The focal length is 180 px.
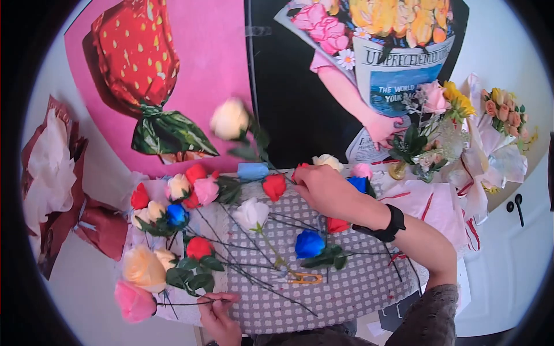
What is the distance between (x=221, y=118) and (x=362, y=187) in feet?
1.068

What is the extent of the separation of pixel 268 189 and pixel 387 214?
0.253 meters

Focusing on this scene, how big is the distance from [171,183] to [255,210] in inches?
8.08

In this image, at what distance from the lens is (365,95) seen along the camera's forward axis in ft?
1.021

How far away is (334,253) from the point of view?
1.075 feet

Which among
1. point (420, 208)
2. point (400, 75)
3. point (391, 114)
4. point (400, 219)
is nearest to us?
point (400, 219)

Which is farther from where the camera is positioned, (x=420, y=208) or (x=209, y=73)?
(x=420, y=208)

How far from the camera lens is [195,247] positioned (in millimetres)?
288

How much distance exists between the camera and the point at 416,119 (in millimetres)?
329

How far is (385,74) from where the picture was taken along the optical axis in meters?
0.270

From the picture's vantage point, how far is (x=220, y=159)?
0.450 m

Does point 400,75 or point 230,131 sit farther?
point 400,75

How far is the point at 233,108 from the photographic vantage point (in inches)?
9.19

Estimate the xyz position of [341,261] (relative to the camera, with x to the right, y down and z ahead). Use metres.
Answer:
(0.098, 0.176, 0.309)

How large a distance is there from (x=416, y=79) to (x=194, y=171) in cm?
54.4

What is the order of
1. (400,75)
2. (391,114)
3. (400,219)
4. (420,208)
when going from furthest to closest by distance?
(420,208) → (391,114) → (400,75) → (400,219)

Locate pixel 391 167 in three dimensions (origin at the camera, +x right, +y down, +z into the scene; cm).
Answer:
(30.8, -1.2, 48.7)

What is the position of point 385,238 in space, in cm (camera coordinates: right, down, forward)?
(14.6, 10.4, 23.6)

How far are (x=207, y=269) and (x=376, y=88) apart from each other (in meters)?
0.504

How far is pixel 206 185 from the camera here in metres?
0.335

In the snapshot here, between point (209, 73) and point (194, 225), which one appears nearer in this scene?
point (209, 73)

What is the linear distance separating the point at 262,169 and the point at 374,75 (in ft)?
1.049

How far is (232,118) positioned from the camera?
0.235 m
